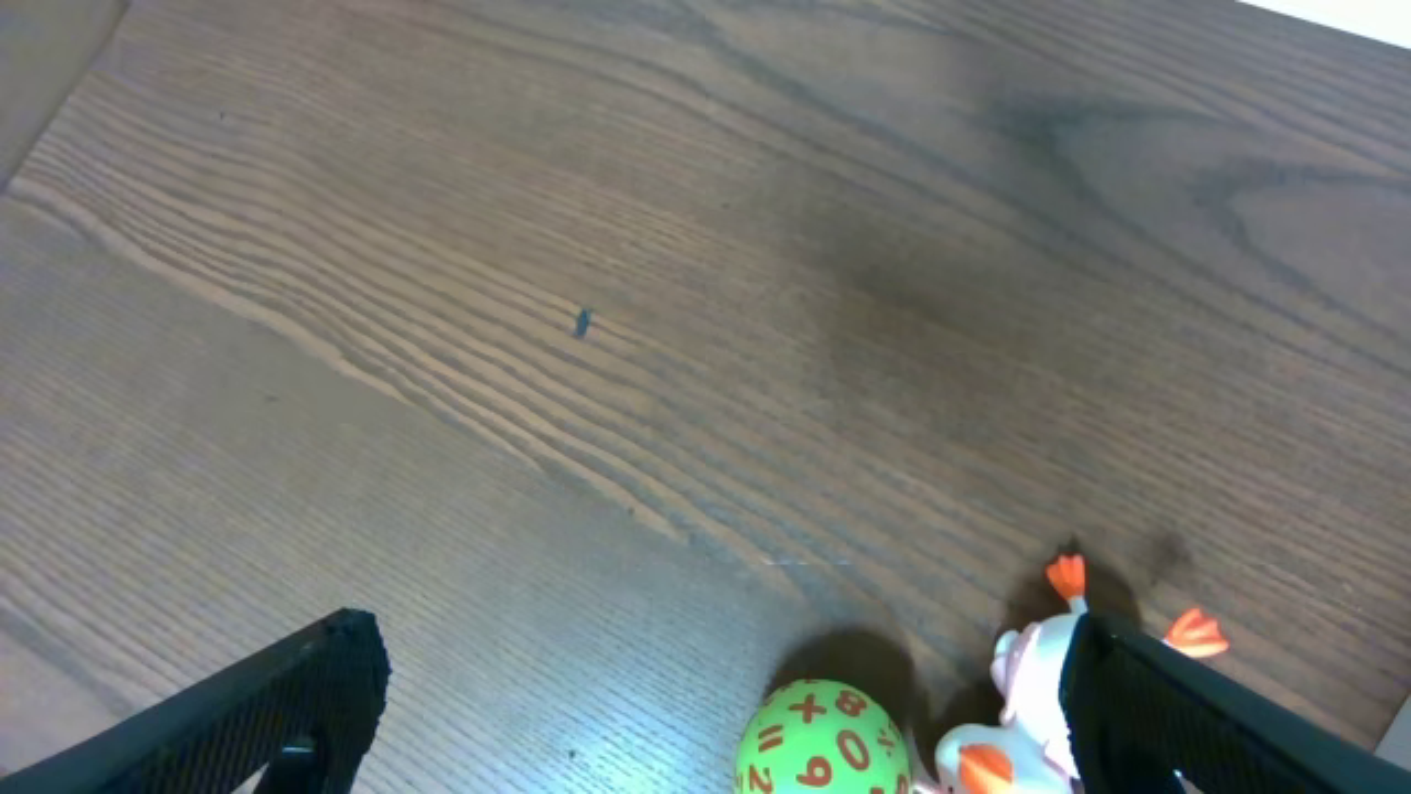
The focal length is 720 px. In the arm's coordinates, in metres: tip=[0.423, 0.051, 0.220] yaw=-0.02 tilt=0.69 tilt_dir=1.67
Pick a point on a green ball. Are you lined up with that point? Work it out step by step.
Green ball: at (821, 746)
Where the gripper would land if lowered vertically: (758, 591)
Gap right in the picture ≈ 0.024 m
Gap up in the picture ≈ -0.052 m
Picture right, in the arm's axes = (cos(yaw), sin(yaw)) = (cos(-0.02), sin(-0.02)) = (1.000, -0.020)
Picture up, in the arm's axes = (-sin(yaw), cos(yaw)) = (0.020, 1.000)
Move = gap right × picture right + gap up × picture up = 0.024 × (1.000, -0.020) + (-0.052) × (0.020, 1.000) = (0.023, -0.052) m
Goal = tip + move = (0.423, 0.051) + (0.023, -0.052) = (0.446, -0.001) m
Distance to move = √(0.023² + (-0.052)²) = 0.057 m
Lined up (within 0.02 m)? 0.057 ≥ 0.02, so no
